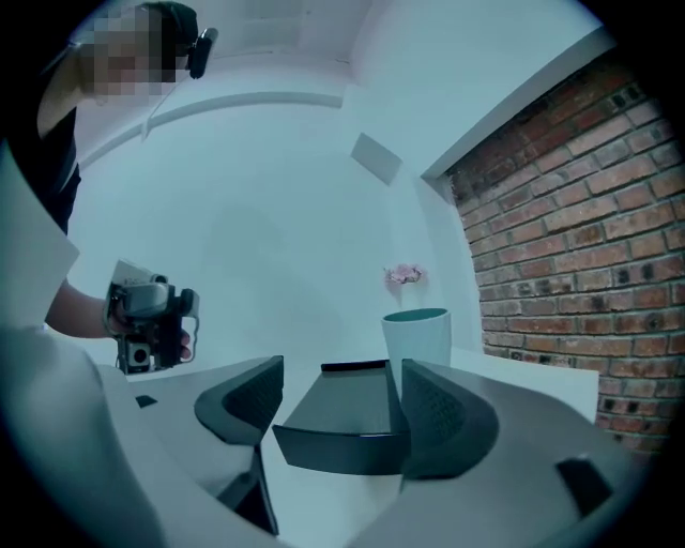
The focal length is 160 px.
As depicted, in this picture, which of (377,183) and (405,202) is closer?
(405,202)

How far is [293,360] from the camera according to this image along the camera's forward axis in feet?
1.59

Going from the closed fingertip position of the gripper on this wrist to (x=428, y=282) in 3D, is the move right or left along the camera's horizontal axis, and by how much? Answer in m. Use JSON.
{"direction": "right", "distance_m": 0.305}

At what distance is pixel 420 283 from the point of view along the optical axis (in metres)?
0.53

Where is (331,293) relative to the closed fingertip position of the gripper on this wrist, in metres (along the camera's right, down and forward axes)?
(-0.034, 0.010, 0.443)

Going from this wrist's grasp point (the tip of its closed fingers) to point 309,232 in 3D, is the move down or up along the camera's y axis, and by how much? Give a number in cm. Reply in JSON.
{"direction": "up", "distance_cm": 20.5}

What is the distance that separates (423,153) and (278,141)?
0.62m

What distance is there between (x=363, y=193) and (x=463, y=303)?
596 millimetres

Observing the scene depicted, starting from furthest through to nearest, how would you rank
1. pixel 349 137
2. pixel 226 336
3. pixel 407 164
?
pixel 349 137 > pixel 407 164 > pixel 226 336

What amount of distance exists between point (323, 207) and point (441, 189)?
1.626 ft

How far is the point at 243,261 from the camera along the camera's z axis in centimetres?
48.5

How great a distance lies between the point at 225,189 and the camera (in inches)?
19.40

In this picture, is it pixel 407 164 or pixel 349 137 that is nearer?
pixel 407 164

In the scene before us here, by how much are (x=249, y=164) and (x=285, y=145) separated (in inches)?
7.35

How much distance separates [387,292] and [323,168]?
58.3cm

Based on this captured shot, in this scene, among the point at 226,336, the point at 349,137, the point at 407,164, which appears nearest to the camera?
the point at 226,336

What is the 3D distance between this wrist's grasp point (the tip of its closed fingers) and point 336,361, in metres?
0.48

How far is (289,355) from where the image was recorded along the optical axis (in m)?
0.48

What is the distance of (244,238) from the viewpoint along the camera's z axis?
49.5 centimetres

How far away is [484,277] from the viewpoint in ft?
1.59

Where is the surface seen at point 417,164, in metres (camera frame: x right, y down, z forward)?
(0.300, -0.447, 0.541)

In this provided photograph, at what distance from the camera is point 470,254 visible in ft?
1.75

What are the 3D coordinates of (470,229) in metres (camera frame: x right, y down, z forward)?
(0.490, -0.177, 0.517)

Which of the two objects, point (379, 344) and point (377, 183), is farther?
point (377, 183)

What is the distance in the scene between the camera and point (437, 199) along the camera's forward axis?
1.829 feet

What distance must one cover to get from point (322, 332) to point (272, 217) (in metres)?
0.44

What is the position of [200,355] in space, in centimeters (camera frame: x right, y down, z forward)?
(-47.2, 26.7, 39.9)
